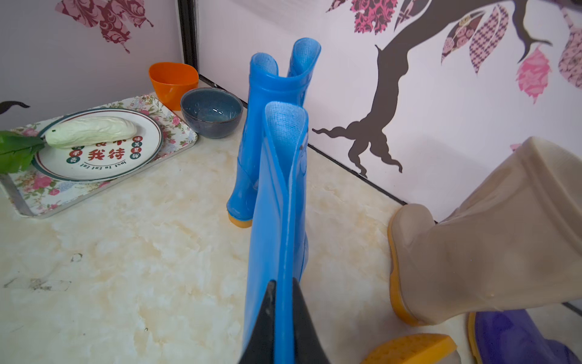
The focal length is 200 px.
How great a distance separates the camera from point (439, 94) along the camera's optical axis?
1.342 feet

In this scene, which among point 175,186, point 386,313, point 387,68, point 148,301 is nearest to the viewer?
point 148,301

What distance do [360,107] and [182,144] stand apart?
16.80 inches

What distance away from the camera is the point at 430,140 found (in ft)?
1.499

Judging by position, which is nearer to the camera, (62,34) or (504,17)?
(504,17)

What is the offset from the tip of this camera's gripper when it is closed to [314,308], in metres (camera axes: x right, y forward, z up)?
(0.047, 0.221, -0.144)

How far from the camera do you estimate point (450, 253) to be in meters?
0.273

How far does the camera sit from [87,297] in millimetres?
264

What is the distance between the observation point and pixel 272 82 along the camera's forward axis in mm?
176

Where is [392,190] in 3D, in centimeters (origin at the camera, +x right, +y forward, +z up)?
(29.7, 55.3, -3.8)

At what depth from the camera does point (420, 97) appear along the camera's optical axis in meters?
0.429

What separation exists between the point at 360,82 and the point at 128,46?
581 millimetres

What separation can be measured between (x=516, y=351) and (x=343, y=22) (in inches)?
23.14

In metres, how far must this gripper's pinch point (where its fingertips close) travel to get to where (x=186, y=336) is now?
0.254

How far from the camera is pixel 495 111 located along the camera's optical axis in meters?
0.381

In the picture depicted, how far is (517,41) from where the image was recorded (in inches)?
12.81

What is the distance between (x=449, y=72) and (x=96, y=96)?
794 mm

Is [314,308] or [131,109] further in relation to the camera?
[131,109]

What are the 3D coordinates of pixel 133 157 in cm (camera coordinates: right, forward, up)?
(-29.5, 40.1, 3.1)

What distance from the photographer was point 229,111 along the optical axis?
52.8 centimetres

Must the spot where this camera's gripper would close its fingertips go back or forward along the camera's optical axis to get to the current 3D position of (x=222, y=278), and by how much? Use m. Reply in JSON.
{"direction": "forward", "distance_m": 0.219}

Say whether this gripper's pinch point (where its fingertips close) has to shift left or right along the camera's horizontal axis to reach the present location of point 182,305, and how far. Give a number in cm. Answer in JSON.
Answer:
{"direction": "left", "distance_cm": 13.9}

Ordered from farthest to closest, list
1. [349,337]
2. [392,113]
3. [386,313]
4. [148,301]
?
[392,113] → [386,313] → [349,337] → [148,301]

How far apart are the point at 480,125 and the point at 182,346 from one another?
0.610m

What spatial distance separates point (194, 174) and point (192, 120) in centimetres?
11.0

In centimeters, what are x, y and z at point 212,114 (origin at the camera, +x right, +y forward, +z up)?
(-18.4, 52.8, 14.6)

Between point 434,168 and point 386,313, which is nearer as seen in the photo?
point 386,313
